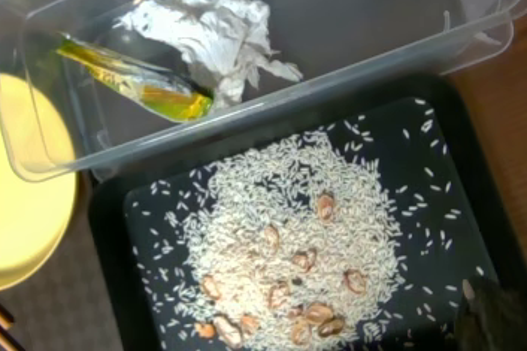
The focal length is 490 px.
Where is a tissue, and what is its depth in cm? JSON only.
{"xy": [209, 35], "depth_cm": 36.0}
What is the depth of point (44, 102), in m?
0.353
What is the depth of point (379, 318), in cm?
33.8
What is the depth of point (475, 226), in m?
0.327
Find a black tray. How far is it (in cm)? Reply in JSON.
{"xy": [485, 245], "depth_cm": 32.4}
